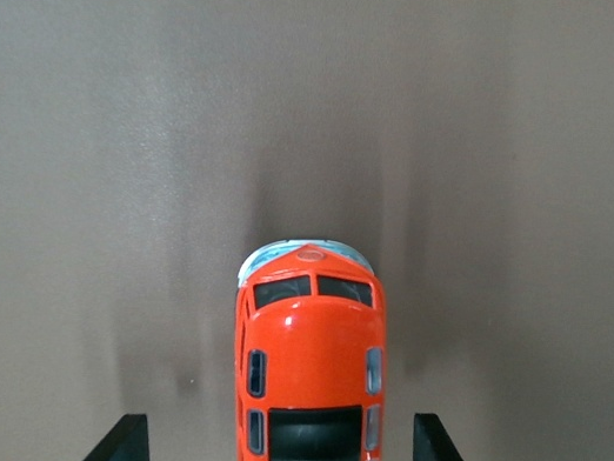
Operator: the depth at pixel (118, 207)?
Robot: 17.1 cm
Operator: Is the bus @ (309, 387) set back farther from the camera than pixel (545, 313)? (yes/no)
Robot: no
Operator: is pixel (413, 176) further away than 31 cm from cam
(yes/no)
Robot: no
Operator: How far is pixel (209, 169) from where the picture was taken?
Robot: 17.3 cm
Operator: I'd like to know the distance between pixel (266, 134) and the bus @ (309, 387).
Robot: 9.4 cm
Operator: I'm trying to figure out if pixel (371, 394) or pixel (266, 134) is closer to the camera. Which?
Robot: pixel (371, 394)
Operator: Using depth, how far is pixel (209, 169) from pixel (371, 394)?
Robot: 9.9 cm
